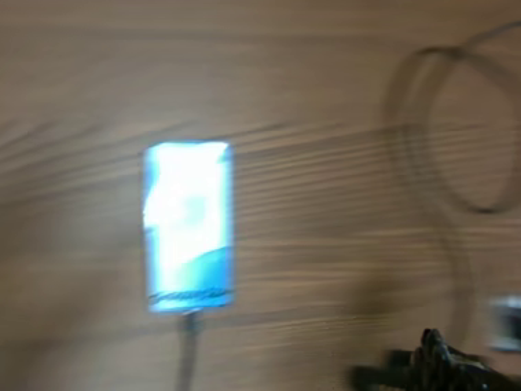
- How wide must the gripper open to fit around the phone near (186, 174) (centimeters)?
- The physical width of the phone near (186, 174) comes out to 8.5 cm.
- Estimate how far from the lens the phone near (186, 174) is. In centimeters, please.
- The depth of the phone near (186, 174) is 42.5 cm.
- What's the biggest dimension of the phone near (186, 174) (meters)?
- End to end, the phone near (186, 174) spans about 0.161 m.
